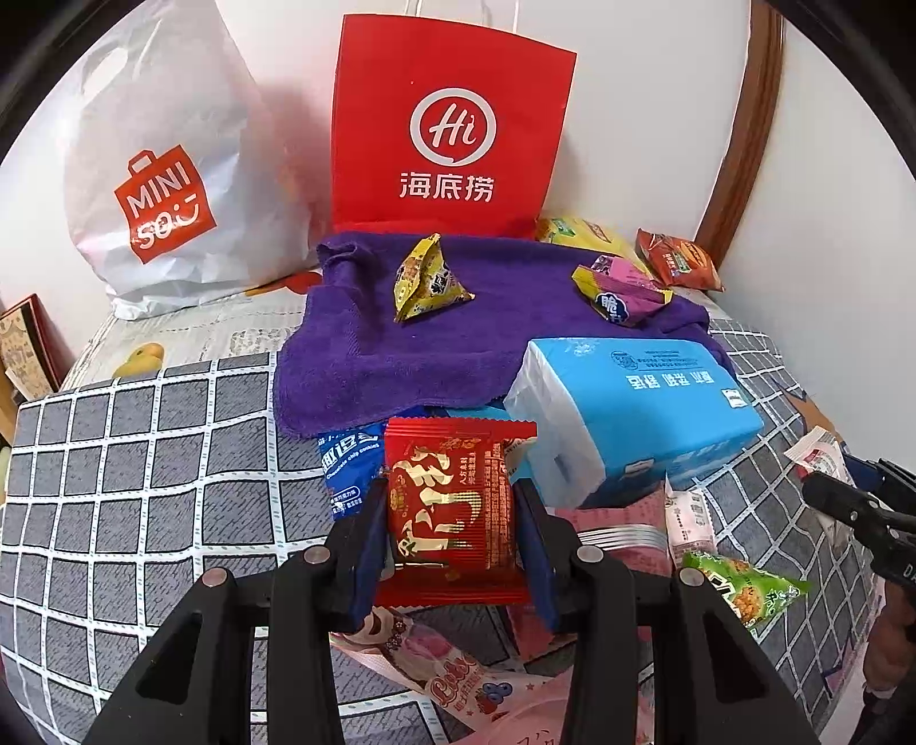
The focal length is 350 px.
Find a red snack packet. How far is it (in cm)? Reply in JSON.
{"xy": [450, 492], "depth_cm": 10.1}
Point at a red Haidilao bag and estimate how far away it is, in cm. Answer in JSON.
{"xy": [446, 122], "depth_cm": 25.4}
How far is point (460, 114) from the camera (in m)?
0.250
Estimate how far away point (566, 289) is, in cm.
34.8
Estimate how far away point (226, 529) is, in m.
0.136
